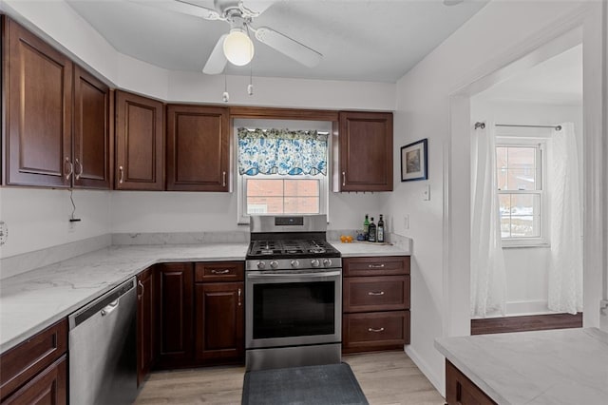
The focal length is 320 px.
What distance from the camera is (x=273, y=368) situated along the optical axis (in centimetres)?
254

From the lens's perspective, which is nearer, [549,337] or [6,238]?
[549,337]

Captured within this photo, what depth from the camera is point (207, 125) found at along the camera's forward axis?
2883mm

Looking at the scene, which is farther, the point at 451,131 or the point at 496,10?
the point at 451,131

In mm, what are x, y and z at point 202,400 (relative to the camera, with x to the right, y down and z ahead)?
(-681, 1333, 2154)

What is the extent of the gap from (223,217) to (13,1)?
2.13 metres

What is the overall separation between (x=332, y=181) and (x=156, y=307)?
196cm

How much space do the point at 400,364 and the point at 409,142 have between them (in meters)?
1.87

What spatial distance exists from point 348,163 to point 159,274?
6.16ft

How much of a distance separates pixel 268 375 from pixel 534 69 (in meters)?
3.27

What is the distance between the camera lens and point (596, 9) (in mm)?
1198

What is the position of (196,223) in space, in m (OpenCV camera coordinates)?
(-1.06, 0.21, 3.16)

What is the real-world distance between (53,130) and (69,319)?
40.8 inches

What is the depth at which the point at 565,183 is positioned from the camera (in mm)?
3611

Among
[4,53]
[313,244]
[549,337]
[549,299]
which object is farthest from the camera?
[549,299]

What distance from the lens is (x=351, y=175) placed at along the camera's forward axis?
3.06 m

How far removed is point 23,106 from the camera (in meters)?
1.52

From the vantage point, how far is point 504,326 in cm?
333

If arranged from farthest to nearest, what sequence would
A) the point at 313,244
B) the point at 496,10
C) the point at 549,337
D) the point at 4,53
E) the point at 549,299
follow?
the point at 549,299 > the point at 313,244 > the point at 496,10 > the point at 4,53 > the point at 549,337

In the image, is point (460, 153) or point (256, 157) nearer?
point (460, 153)

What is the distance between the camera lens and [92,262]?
2.20 meters

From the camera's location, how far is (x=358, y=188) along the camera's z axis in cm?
308

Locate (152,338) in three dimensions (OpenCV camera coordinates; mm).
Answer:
(-1113, 1001, 2352)
